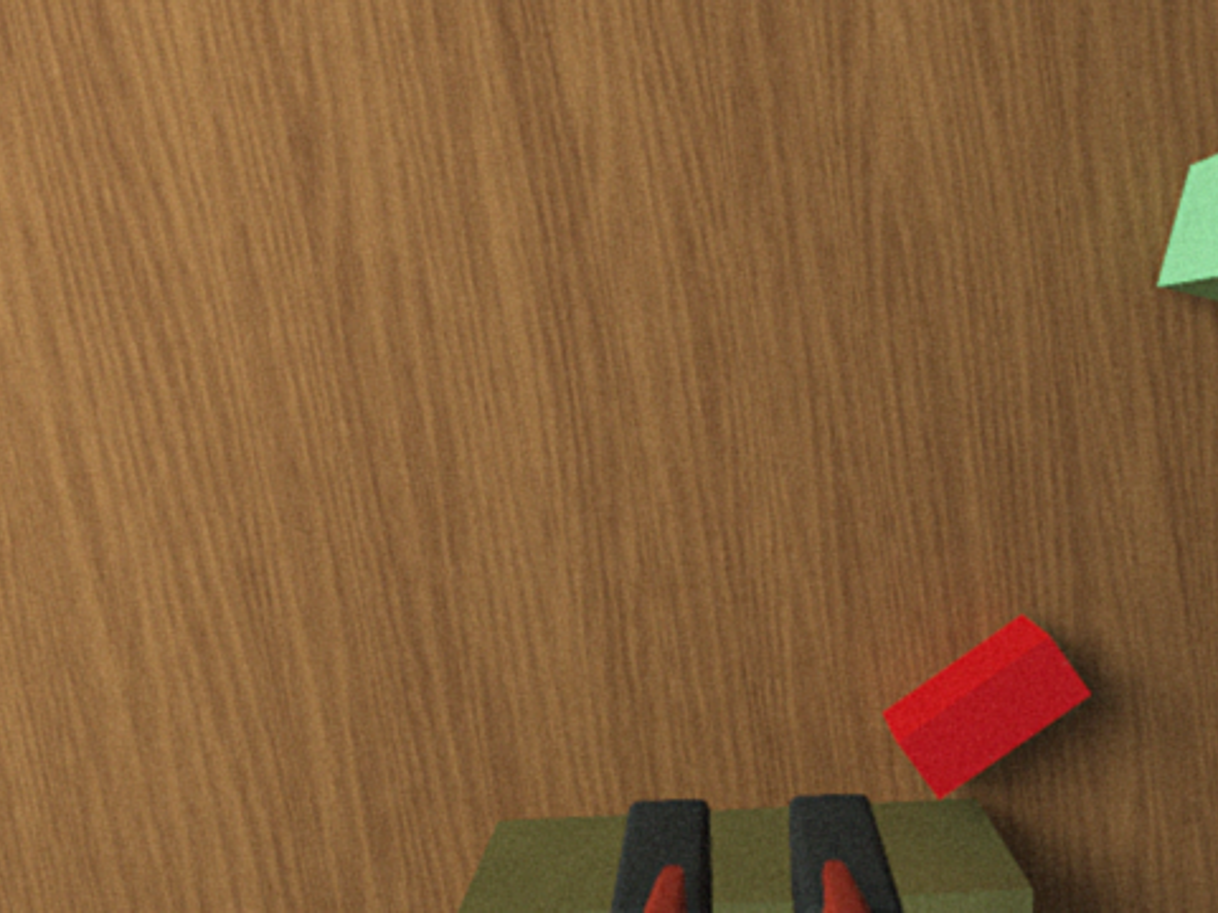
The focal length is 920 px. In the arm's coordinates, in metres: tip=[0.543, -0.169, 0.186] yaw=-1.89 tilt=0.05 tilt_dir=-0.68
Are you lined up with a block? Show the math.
Block: pixel (985, 706)
Where the gripper would land: (723, 565)
Error right in the picture ≈ 0.070 m
Error up in the picture ≈ -0.037 m
Picture right, in the arm's axes = (cos(yaw), sin(yaw)) = (cos(-1.89), sin(-1.89)) = (-0.314, -0.949)
Picture up, in the arm's axes = (-sin(yaw), cos(yaw)) = (0.949, -0.314)
Move = error right × picture right + error up × picture up = 0.070 × (-0.314, -0.949) + (-0.037) × (0.949, -0.314) = (-0.057, -0.055) m
Target = tip + move = (0.543, -0.169) + (-0.057, -0.055) = (0.486, -0.224) m
Distance to move = √((-0.057)² + (-0.055)²) = 0.079 m
Lined up (within 0.02 m)? 0.079 ≥ 0.02, so no
